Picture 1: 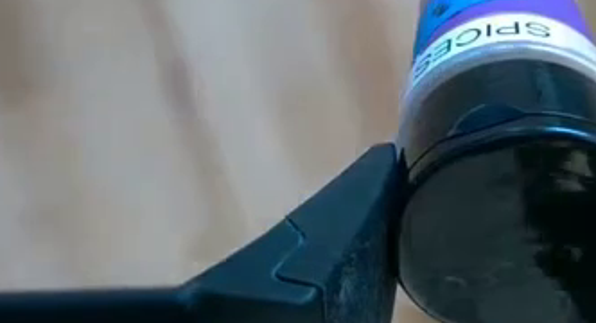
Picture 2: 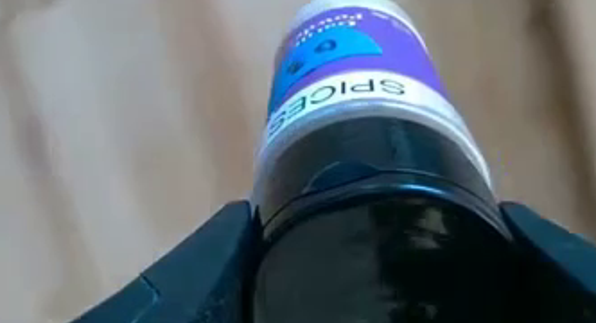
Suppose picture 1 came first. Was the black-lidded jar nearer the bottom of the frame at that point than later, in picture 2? no
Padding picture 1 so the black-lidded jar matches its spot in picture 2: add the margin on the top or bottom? top
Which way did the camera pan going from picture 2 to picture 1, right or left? left
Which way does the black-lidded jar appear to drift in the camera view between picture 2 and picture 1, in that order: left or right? right
